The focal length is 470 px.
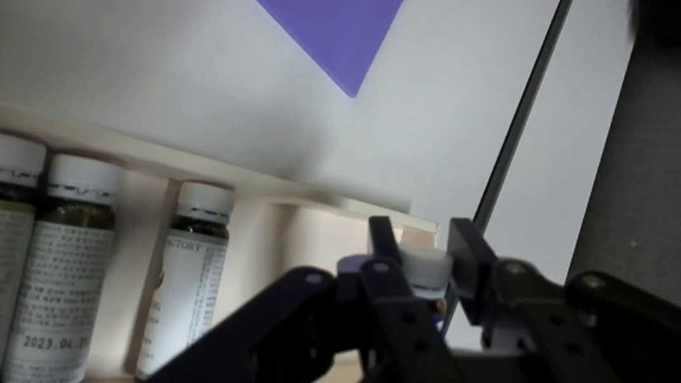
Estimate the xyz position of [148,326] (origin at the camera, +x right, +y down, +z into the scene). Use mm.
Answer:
(-72, 51, 174)

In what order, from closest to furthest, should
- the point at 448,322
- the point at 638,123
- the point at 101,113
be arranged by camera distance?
the point at 101,113, the point at 448,322, the point at 638,123

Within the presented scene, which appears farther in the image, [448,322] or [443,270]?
[448,322]

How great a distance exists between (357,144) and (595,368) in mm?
197

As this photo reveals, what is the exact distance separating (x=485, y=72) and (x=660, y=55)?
35.2 cm

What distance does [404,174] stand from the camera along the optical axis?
29.5cm

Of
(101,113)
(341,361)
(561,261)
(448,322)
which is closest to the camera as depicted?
(101,113)

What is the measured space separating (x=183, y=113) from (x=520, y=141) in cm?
29.4

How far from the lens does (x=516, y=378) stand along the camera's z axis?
89 millimetres

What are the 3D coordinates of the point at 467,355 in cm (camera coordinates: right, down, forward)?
(2.6, 3.4, 9.7)

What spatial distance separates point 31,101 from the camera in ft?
0.527

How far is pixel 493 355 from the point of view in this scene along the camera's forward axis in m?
0.096

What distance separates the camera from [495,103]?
368 millimetres

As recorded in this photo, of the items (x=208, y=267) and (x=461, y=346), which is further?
(x=461, y=346)

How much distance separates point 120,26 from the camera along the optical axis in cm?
18.0

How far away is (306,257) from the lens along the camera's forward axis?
239 millimetres

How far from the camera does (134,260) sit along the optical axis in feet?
0.583

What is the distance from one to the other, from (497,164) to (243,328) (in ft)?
1.032

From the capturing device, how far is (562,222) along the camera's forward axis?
1.493 feet

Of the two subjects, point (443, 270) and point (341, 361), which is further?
point (341, 361)

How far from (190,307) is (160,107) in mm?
81

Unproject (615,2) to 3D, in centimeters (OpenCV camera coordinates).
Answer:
(31.5, -21.7, 54.1)

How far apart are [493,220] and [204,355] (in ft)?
1.029
